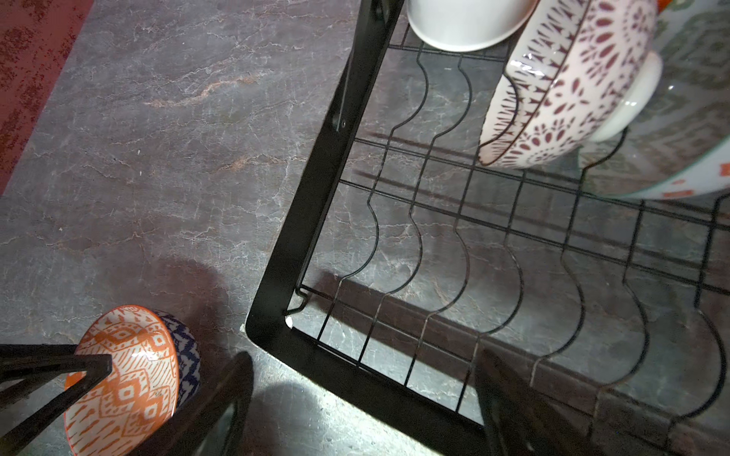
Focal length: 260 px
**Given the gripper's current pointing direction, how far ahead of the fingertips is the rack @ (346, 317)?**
about 104 millimeters

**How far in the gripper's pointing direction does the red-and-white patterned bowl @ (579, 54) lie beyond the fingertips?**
about 65 millimeters

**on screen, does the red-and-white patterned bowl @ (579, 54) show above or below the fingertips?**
above

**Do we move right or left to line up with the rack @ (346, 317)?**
left

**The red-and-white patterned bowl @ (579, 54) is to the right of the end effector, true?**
yes

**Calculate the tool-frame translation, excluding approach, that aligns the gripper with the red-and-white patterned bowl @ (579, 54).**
right 95 millimeters and up 98 millimeters

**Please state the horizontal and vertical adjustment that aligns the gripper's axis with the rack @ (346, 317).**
left 10 millimeters and down 84 millimeters

